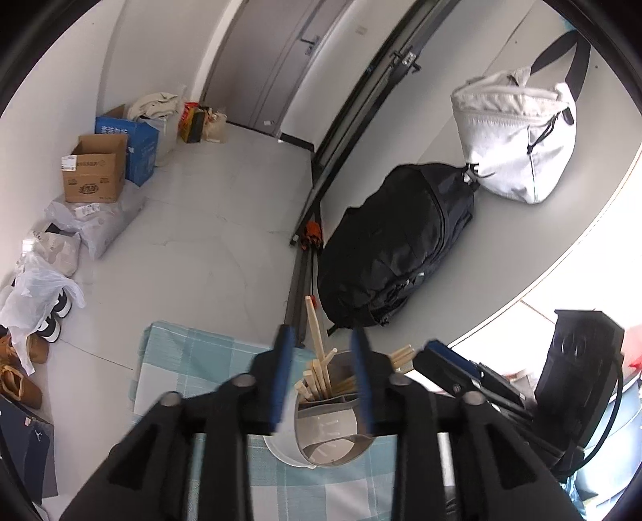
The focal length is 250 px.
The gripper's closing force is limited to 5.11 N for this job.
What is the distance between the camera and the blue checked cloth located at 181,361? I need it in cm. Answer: 29.1
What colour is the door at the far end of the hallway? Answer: The door is grey.
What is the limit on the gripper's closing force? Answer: The closing force is limited to 5.11 N.
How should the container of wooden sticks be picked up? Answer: Grip it gently by its sides and keep it upright so the sticks don't fall out.
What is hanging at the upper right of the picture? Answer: A white bag with a dark strap
